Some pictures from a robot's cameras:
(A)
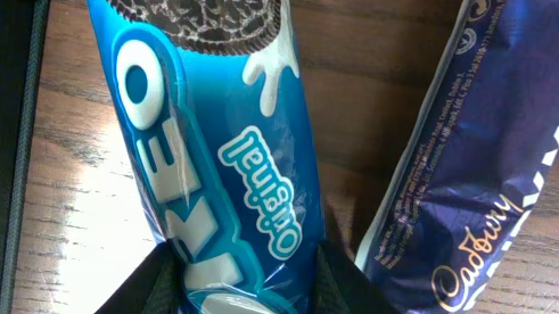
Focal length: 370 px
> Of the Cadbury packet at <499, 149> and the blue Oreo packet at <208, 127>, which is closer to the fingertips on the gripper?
blue Oreo packet
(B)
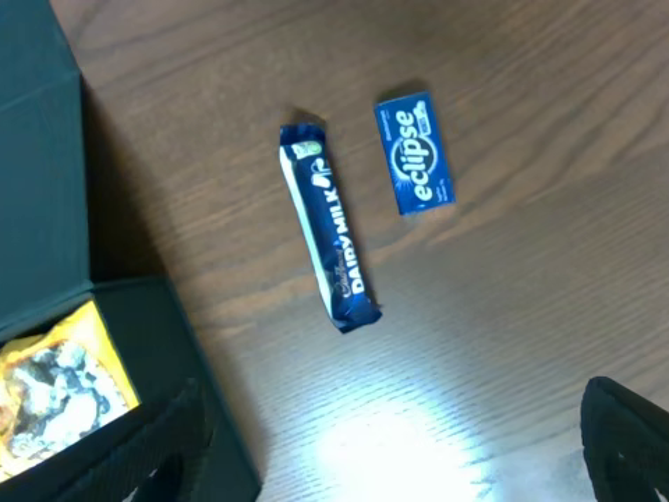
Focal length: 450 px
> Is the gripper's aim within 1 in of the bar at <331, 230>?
No
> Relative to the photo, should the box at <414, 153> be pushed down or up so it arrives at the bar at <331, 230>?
down
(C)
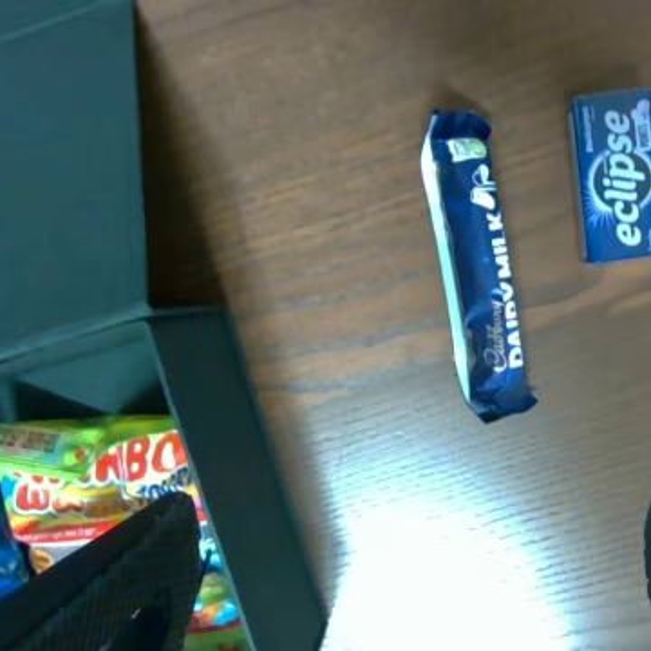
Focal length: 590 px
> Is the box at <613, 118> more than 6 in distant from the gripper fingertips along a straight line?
Yes
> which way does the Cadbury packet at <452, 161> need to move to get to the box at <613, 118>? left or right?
right
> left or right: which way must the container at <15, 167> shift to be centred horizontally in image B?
right
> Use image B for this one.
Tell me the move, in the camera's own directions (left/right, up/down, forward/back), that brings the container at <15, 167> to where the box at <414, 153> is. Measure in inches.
right 11.0; up 0.3; back 0.4
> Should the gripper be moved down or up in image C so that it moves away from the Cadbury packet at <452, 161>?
down
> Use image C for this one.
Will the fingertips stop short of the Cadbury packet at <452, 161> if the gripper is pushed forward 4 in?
Yes
